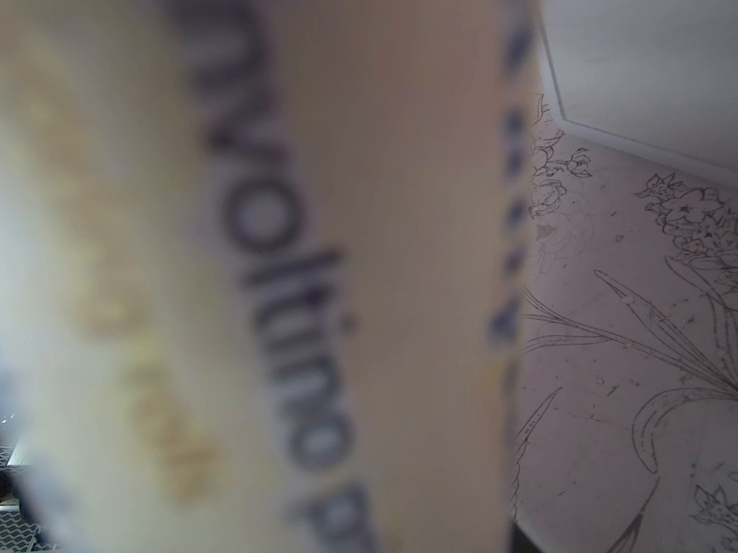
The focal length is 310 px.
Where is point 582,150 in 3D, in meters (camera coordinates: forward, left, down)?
(0.245, -0.155, -0.086)

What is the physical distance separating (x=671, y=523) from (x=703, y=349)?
0.078 metres

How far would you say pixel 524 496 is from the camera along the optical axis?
0.207 metres

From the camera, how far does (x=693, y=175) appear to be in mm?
194

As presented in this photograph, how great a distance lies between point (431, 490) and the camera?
0.081 metres

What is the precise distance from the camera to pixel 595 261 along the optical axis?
21.8 cm

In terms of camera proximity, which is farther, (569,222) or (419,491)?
(569,222)

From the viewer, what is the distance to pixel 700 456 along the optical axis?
0.531 feet

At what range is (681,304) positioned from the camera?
0.597 feet

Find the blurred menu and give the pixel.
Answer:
[238, 239]

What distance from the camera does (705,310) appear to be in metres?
0.174

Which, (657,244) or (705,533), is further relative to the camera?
(657,244)

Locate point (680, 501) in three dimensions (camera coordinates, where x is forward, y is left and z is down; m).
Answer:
(0.162, -0.143, 0.097)

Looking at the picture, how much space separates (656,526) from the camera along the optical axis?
0.542 ft

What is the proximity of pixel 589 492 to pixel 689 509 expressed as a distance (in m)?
0.038

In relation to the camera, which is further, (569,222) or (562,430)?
(569,222)

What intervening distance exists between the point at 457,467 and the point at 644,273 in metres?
0.187
